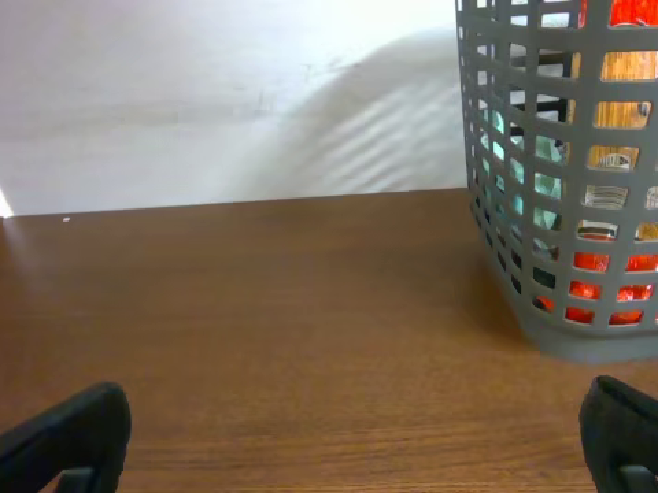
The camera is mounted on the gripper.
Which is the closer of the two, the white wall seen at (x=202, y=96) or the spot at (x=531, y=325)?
the spot at (x=531, y=325)

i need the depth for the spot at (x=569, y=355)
roughly 0.315 m

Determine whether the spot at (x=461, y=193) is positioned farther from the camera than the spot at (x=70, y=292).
yes

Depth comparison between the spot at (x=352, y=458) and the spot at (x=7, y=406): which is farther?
the spot at (x=7, y=406)

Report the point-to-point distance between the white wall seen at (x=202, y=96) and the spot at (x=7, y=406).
roughly 0.393 m

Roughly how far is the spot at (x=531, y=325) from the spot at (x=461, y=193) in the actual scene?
roughly 0.293 m

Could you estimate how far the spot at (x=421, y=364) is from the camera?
roughly 0.331 m

